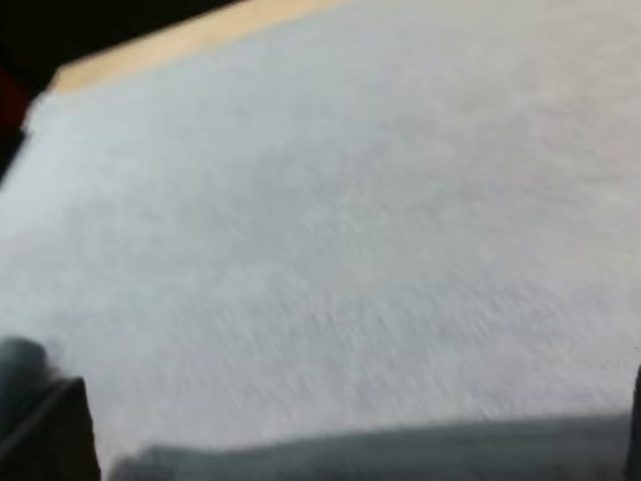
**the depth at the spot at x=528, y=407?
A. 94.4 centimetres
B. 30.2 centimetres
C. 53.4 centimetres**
B

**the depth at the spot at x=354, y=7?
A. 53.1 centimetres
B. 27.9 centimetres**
A

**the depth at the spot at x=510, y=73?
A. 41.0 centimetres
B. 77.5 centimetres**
A

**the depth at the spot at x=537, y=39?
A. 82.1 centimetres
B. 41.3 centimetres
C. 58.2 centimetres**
B

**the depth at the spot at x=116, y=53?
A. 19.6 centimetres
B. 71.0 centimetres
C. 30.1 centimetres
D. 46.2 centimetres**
B

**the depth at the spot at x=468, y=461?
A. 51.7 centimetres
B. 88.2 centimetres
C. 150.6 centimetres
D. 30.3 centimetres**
D

